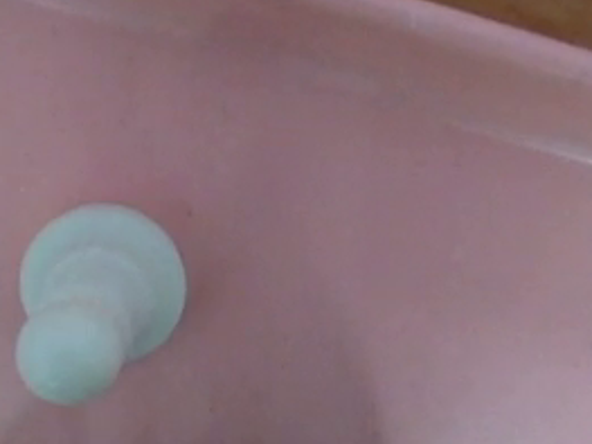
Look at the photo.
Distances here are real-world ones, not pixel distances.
A straight line from the spot at pixel (x=228, y=21) to the spot at pixel (x=442, y=163) would be twenty-five millimetres long.
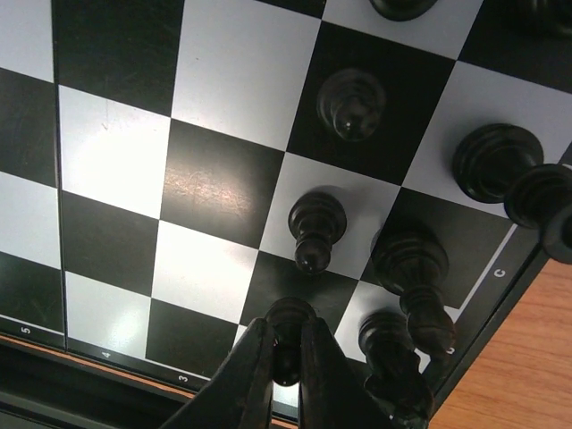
A straight line from the spot at pixel (x=385, y=275) to the spot at pixel (x=58, y=351) would be one hundred thirty-three millimetres long.
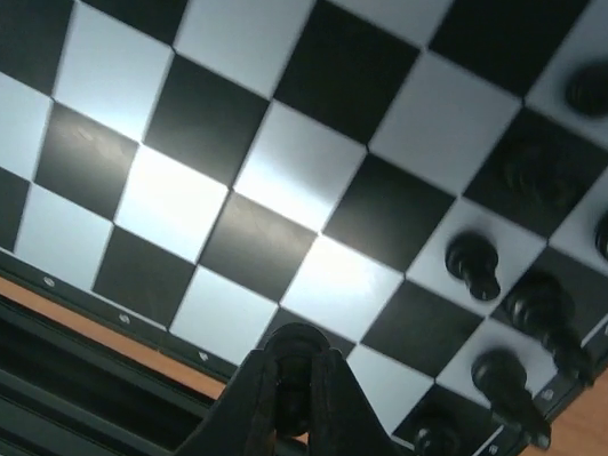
A straight line from the spot at pixel (x=586, y=369) to the spot at pixel (x=61, y=271) would be one hundred seventy-two millimetres long.
